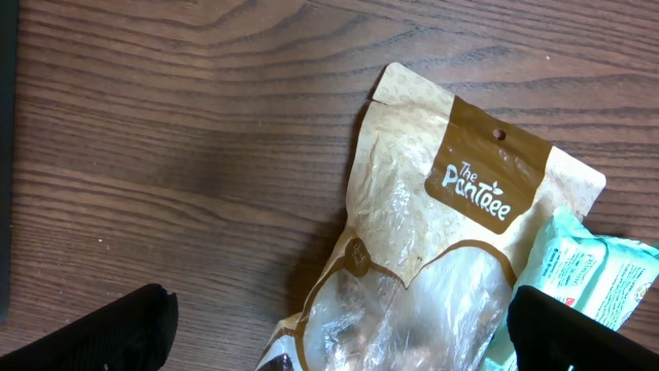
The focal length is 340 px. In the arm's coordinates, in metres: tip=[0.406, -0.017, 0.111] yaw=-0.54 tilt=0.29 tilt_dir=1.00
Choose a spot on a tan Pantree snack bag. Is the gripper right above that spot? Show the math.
Tan Pantree snack bag: at (460, 183)
Where the gripper would land: (327, 209)
Error right in the image ≈ 0.072 m
Error up in the image ≈ 0.022 m
Image right, in the arm's axes = (cos(yaw), sin(yaw)) = (cos(-0.54), sin(-0.54)) = (0.858, -0.514)
Image up, in the arm's axes = (-sin(yaw), cos(yaw)) = (0.514, 0.858)
Move = error right × image right + error up × image up = 0.072 × (0.858, -0.514) + 0.022 × (0.514, 0.858) = (0.073, -0.018) m
New position = tip + move = (0.406, -0.017) + (0.073, -0.018) = (0.479, -0.035) m
Length of the move = √(0.073² + (-0.018)²) = 0.075 m
Lined up (within 0.02 m)? 0.075 ≥ 0.02, so no
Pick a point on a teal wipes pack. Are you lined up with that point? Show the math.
Teal wipes pack: at (593, 271)
Where the gripper would land: (327, 209)
Error right in the image ≈ 0.145 m
Error up in the image ≈ -0.025 m
Image right, in the arm's axes = (cos(yaw), sin(yaw)) = (cos(-0.54), sin(-0.54)) = (0.858, -0.514)
Image up, in the arm's axes = (-sin(yaw), cos(yaw)) = (0.514, 0.858)
Move = error right × image right + error up × image up = 0.145 × (0.858, -0.514) + (-0.025) × (0.514, 0.858) = (0.112, -0.096) m
New position = tip + move = (0.406, -0.017) + (0.112, -0.096) = (0.518, -0.113) m
Length of the move = √(0.112² + (-0.096)²) = 0.148 m
Lined up (within 0.02 m)? 0.148 ≥ 0.02, so no
